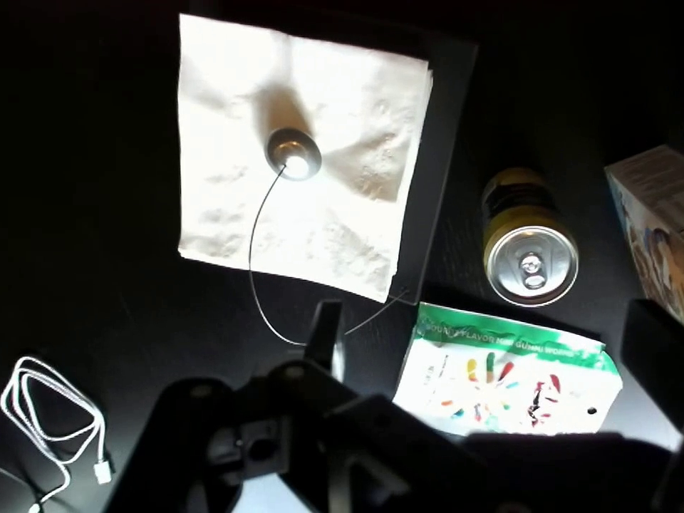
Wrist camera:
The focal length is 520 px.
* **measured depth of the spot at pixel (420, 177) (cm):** 42.9
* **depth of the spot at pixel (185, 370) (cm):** 59.6
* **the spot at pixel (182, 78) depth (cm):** 36.1
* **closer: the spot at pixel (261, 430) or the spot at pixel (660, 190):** spot at pixel (261, 430)
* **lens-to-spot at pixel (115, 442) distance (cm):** 66.6
